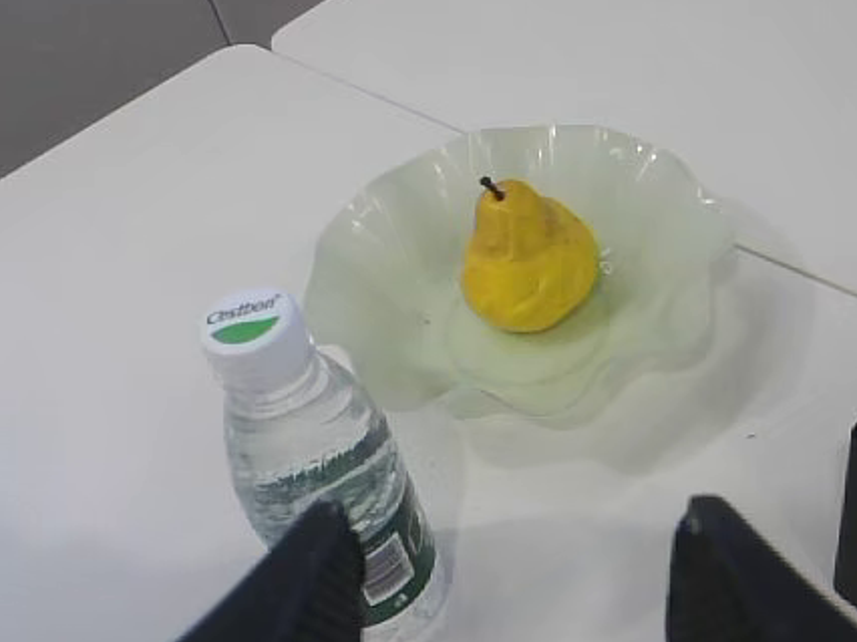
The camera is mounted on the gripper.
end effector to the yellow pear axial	36.3 centimetres
